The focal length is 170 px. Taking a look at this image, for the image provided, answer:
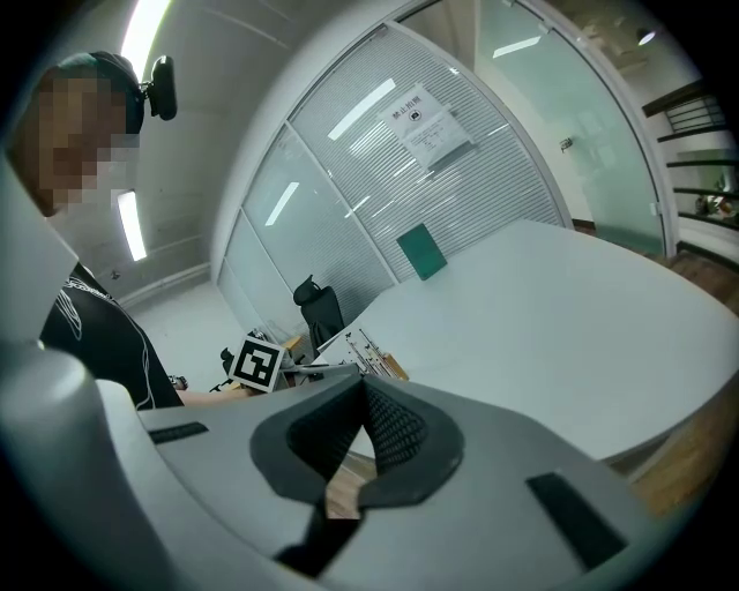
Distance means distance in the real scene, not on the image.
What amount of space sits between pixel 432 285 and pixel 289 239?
1.399m

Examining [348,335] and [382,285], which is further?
[382,285]

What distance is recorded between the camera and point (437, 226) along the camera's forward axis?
0.961m

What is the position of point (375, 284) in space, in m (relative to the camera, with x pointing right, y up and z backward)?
(0.059, 0.064, -1.321)

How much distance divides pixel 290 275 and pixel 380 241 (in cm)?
107.2

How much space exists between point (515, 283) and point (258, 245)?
2.246 m

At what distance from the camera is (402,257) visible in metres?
1.138

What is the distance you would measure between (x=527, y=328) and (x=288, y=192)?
1.761 meters

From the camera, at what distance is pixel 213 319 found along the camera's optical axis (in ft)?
9.093

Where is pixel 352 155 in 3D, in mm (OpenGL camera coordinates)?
(-103, 925, -990)

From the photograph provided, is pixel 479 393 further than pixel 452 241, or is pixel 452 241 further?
pixel 452 241

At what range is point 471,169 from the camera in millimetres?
747

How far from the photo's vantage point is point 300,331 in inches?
79.98

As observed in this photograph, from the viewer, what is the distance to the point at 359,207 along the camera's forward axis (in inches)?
44.31

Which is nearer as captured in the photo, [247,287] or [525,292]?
[525,292]

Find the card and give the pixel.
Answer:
(366, 351)

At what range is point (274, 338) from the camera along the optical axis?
2480 millimetres

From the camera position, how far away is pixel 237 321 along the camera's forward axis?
120.41 inches
